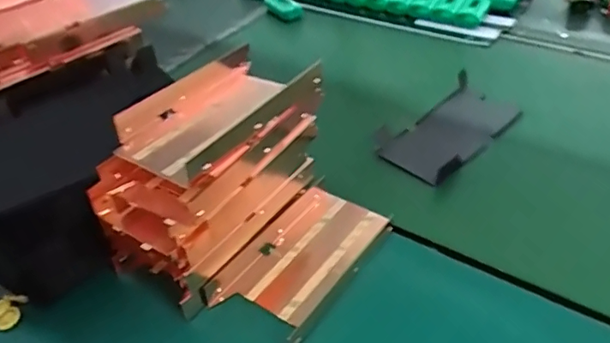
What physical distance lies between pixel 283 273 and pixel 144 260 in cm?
12.0

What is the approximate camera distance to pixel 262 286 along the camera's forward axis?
437 millimetres

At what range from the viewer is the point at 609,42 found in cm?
67.6

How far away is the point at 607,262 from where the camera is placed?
59.4 cm

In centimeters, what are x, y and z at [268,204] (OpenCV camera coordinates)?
(-3.1, 2.8, 44.9)

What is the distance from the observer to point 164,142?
1.276ft

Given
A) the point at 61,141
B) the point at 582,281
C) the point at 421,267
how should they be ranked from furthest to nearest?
the point at 582,281 → the point at 61,141 → the point at 421,267

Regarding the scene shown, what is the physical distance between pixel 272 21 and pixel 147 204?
50.1 centimetres

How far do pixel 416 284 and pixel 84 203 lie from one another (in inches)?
10.71

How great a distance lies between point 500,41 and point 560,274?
320 millimetres

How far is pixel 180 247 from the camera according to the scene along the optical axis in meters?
0.38

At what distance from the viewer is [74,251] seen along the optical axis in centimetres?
41.7

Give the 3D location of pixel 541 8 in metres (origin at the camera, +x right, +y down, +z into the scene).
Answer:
(0.350, -0.242, 0.770)

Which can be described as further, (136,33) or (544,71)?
(544,71)

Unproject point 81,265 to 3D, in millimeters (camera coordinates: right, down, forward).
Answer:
(-183, 77, 426)

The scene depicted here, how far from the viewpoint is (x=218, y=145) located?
1.186ft

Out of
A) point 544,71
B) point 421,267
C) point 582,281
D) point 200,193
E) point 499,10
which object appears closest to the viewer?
point 200,193

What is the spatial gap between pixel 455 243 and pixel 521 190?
103 millimetres

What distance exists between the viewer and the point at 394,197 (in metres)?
0.54

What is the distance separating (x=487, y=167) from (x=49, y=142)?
444mm

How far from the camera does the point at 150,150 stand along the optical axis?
379 mm

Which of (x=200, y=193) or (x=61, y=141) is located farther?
(x=61, y=141)

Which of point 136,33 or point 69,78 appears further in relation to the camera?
point 136,33
